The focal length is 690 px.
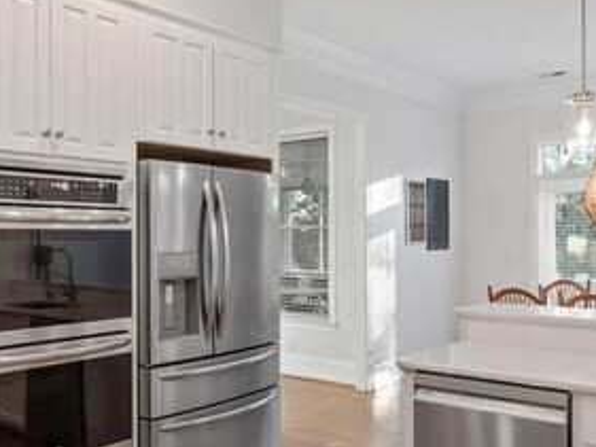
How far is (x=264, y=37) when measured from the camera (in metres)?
3.83

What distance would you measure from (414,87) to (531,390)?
4817mm

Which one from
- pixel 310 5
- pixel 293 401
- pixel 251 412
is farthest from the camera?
pixel 293 401

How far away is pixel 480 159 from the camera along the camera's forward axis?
7.48 meters

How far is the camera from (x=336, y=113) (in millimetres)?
5931

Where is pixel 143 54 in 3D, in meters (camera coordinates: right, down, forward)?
(-0.70, -0.77, 3.23)

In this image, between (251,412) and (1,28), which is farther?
(251,412)

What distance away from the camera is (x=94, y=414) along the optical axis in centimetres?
299

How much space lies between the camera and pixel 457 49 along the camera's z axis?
5.87m

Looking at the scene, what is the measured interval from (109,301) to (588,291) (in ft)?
16.5

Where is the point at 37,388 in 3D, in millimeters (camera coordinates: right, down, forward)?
(-1038, 665, 2795)

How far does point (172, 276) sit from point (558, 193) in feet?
16.4

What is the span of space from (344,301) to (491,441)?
3.85m

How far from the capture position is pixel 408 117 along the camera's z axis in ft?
22.3

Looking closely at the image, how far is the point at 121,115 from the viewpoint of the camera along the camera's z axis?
10.3 feet

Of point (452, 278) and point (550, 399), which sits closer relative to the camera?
point (550, 399)

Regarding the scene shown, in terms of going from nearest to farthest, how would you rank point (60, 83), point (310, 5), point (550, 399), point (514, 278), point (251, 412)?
point (550, 399), point (60, 83), point (251, 412), point (310, 5), point (514, 278)

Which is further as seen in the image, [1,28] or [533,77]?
[533,77]

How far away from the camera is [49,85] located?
2.89 m

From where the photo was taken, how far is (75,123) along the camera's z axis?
296cm

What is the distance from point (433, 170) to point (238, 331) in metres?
4.12

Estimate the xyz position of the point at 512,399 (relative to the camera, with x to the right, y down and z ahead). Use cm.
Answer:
(78, 64, 243)

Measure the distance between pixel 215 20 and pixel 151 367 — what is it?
5.73ft
